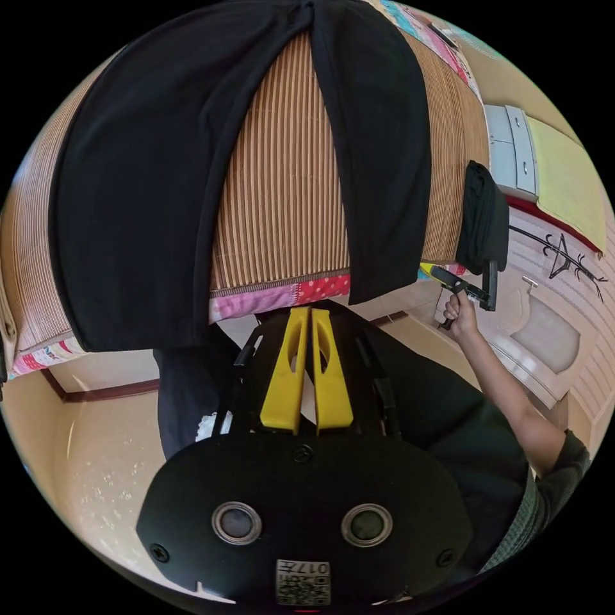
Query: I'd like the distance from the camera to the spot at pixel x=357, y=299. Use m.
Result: 0.306
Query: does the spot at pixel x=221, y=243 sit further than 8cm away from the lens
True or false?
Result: True
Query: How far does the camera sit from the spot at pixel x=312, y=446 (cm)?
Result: 4.8
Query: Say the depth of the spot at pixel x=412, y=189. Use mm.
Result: 247
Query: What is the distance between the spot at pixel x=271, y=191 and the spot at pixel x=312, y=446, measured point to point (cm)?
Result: 23.6
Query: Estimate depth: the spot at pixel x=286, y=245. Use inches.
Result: 8.7
